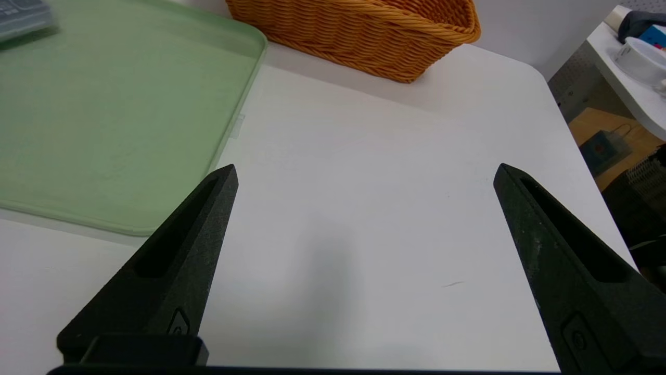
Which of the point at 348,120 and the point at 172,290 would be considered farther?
the point at 348,120

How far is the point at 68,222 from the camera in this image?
0.212 m

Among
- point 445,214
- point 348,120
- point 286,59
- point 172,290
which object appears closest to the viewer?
point 172,290

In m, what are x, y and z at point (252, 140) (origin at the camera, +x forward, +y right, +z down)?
(0.292, -0.072, -0.042)

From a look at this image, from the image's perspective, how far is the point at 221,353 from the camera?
19.2 centimetres

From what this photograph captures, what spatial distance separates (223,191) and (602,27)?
980 mm

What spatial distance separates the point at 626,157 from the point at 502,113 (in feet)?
4.397

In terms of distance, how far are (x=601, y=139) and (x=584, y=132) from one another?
0.174 metres

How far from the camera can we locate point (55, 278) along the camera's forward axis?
0.192 meters

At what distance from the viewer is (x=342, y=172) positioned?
0.298m

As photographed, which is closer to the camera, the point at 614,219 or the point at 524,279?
the point at 524,279

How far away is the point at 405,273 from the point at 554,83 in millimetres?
848

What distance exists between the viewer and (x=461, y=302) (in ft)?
0.827

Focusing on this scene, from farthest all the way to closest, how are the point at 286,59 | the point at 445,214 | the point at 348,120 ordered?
the point at 286,59, the point at 348,120, the point at 445,214

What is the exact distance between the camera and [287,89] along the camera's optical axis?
34.6cm

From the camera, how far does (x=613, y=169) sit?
1.428m

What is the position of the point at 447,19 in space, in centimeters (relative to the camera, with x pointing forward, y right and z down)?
(40.7, 13.6, -20.7)

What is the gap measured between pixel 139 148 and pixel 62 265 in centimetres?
9.7

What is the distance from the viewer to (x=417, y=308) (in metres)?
0.240

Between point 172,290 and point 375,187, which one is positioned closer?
point 172,290

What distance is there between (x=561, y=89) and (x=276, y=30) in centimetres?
78.2

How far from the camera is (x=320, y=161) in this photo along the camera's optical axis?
299mm

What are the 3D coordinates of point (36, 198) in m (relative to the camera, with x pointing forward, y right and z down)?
(0.214, -0.192, 0.005)
